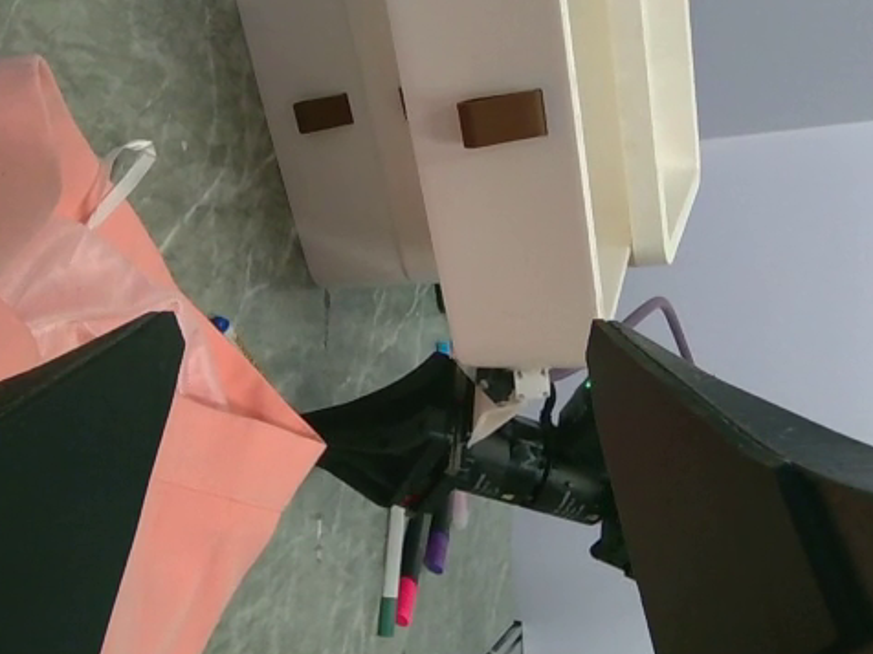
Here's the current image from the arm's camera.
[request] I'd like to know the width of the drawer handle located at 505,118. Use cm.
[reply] 2.0cm
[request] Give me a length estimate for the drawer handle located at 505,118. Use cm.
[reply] 3.7cm
